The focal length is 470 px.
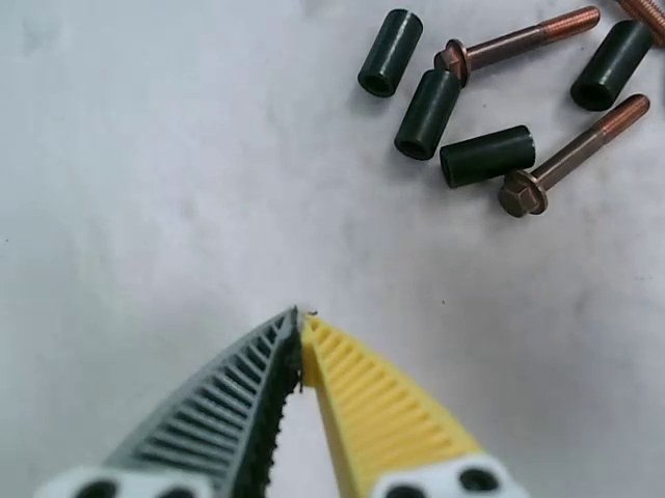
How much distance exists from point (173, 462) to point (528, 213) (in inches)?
5.89

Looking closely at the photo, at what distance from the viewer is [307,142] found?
19.5cm

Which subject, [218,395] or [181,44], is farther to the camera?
[181,44]

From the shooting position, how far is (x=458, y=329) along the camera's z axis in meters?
0.17

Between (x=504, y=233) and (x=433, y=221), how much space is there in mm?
26

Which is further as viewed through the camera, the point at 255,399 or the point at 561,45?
the point at 561,45

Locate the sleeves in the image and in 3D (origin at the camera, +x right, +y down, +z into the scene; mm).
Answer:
[426,113], at (39, -49, 179)

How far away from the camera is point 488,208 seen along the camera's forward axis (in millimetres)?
182

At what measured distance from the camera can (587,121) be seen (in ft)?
0.61

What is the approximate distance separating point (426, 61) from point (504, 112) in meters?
0.04

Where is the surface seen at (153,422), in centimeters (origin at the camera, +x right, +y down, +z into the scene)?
(-3.3, 3.5, 9.1)

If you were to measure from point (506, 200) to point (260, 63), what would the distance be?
0.386ft

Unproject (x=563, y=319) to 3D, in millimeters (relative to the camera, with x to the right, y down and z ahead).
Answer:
(86, 28, 171)

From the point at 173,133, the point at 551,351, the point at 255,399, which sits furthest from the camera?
the point at 173,133

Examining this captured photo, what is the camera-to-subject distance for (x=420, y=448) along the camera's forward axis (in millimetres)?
87

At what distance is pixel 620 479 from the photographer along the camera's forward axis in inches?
6.22

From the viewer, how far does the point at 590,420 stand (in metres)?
0.16

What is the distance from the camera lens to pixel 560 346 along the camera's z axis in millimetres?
169
